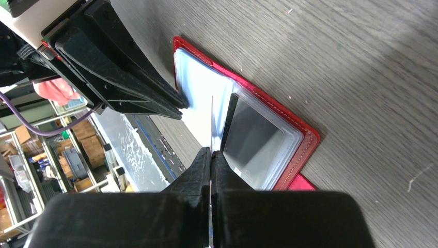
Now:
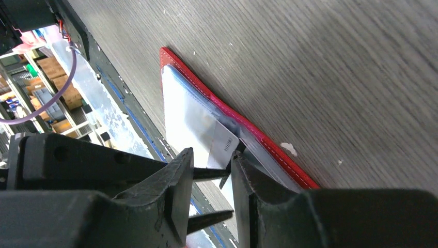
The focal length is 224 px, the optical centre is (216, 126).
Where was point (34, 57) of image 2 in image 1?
[68, 122]
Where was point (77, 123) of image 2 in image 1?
[97, 181]
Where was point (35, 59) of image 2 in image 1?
[68, 124]
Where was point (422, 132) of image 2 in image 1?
[256, 26]
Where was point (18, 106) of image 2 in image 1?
[48, 166]
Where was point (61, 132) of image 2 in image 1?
[82, 190]
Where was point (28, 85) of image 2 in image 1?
[59, 146]
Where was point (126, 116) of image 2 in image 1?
[136, 130]
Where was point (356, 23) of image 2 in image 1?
out of view
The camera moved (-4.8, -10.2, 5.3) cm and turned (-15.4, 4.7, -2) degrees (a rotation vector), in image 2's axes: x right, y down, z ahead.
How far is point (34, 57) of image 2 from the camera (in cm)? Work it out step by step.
Match in image 1: (68, 122)
Lens distortion: small
With the camera's turn undone = (68, 122) rotated by (15.4, -4.7, 2) degrees = (33, 51)
Shift in y = 51 - 57 = -6 px, too small to triangulate
Estimated depth ≈ 357.8 cm
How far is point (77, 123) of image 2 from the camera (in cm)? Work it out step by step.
Match in image 1: (97, 181)
Lens distortion: small
With the camera's turn undone = (97, 181) rotated by (15.4, -4.7, 2) degrees = (75, 116)
Shift in y = 116 - 123 = -7 px, too small to triangulate
Estimated depth ≈ 349.5 cm
